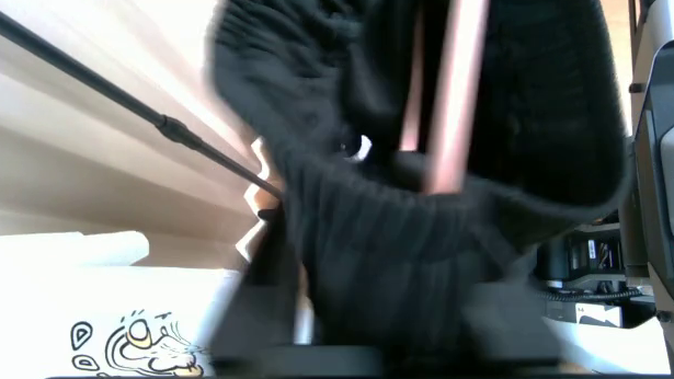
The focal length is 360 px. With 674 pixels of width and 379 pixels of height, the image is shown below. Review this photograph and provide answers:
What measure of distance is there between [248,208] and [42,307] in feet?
2.84

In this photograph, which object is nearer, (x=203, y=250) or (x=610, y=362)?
(x=610, y=362)

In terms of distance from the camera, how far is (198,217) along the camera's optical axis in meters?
1.05

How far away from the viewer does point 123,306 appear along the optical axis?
0.53 meters

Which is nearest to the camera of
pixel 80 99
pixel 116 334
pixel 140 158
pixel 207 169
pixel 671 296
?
pixel 671 296

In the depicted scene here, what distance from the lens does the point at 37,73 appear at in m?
0.59

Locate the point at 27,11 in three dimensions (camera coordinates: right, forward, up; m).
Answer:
(-0.502, 0.563, 0.289)

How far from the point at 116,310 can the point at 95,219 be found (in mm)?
305

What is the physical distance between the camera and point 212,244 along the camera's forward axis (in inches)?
44.70

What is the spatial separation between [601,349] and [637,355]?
65mm

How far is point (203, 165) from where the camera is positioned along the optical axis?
1025mm

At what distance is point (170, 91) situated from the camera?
0.87m

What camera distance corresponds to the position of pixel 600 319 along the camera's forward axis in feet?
2.85

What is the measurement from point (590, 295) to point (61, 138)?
1.25 m

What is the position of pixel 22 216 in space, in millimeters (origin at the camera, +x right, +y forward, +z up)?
(-547, 598, -47)

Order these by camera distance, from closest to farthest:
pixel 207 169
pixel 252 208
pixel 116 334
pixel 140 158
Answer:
pixel 116 334, pixel 140 158, pixel 207 169, pixel 252 208

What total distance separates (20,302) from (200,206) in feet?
2.12

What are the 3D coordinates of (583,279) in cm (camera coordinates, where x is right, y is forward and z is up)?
(61.5, 87.8, -22.6)

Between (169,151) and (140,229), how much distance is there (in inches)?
8.16

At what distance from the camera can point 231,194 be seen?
1.18 meters

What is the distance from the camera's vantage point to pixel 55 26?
1.983 ft

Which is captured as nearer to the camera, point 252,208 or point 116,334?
point 116,334

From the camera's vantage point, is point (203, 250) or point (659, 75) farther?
point (203, 250)
